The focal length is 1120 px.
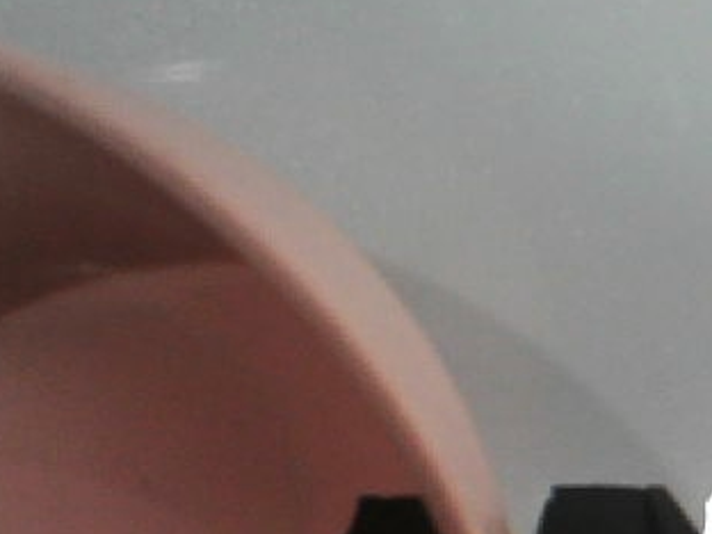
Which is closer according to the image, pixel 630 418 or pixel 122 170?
pixel 122 170

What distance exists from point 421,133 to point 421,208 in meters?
0.011

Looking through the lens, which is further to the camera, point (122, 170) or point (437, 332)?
point (437, 332)

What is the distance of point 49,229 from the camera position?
0.154 metres

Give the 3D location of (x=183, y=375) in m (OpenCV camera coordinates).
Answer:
(-0.024, 0.015, 0.160)

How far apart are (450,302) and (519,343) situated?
12 millimetres

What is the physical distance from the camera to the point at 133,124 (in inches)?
6.27

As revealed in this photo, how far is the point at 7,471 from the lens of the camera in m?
0.166

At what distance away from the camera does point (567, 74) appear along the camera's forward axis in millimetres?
159

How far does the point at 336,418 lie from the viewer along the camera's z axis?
156 mm

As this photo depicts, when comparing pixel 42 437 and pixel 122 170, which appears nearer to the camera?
pixel 122 170

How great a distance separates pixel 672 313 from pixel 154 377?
0.244 feet

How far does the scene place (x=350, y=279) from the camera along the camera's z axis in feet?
0.520

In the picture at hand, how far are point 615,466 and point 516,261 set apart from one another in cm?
3.4

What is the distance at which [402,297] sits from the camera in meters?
0.166

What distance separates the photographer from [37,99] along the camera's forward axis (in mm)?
139

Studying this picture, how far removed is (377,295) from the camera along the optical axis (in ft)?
0.528

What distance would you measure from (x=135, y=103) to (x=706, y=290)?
8.5 centimetres

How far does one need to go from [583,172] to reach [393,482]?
0.052 m

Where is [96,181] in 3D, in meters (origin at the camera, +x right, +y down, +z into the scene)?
(-0.032, -0.011, 0.145)

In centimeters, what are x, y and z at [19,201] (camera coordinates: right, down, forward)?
(-4.2, -0.8, 15.0)
